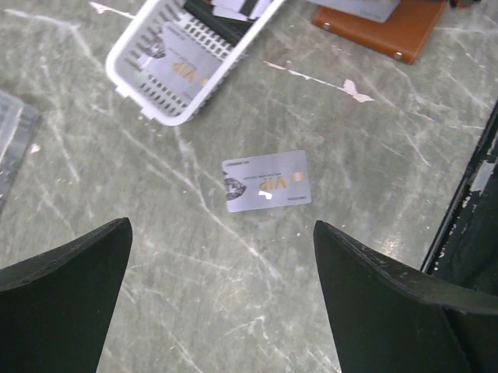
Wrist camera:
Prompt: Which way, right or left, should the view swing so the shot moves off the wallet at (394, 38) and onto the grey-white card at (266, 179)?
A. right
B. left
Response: B

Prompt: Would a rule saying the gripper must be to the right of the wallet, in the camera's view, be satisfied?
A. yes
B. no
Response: B

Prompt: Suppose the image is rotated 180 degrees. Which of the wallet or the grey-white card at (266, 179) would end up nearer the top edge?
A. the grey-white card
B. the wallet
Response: A

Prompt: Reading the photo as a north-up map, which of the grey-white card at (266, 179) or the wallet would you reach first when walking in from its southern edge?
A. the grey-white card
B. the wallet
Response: A

